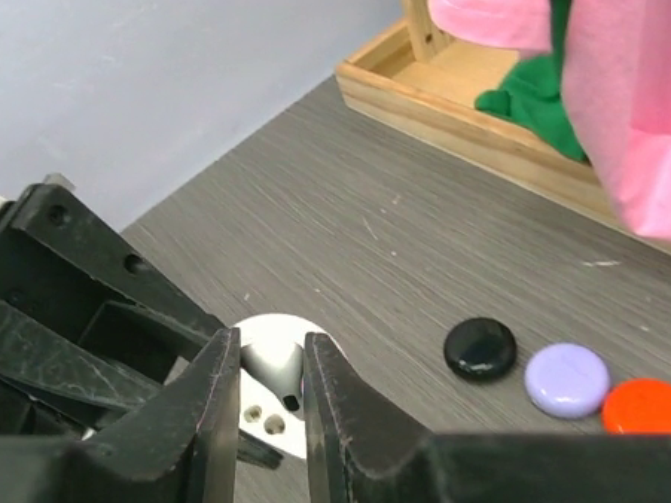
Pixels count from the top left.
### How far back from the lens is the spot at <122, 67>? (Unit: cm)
64.4 centimetres

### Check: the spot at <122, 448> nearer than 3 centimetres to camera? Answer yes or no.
No

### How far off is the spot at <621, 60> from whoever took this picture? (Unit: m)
0.300 metres

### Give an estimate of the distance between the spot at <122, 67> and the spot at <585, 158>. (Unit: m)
0.486 metres

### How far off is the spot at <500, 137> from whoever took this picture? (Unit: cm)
49.9 centimetres

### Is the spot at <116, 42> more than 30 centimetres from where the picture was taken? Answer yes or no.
Yes

